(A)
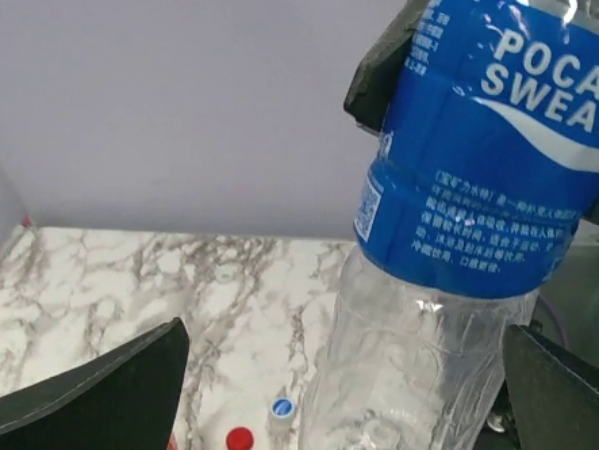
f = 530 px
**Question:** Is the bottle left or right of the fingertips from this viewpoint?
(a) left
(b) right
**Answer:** (b) right

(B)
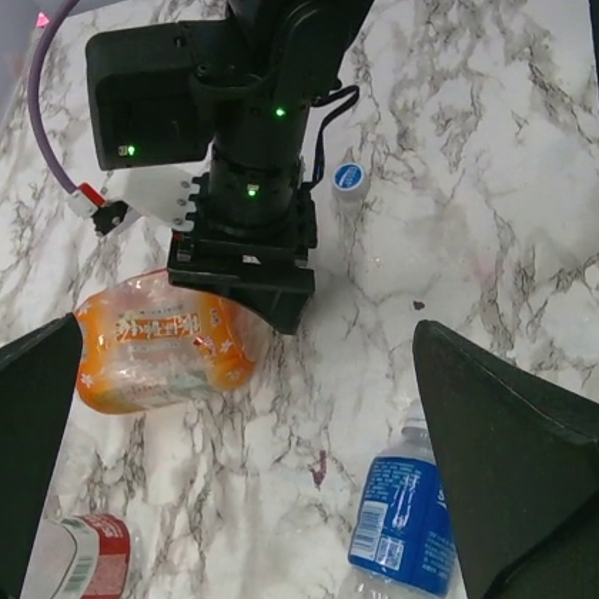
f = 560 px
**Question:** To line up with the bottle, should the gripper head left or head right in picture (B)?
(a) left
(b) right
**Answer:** (b) right

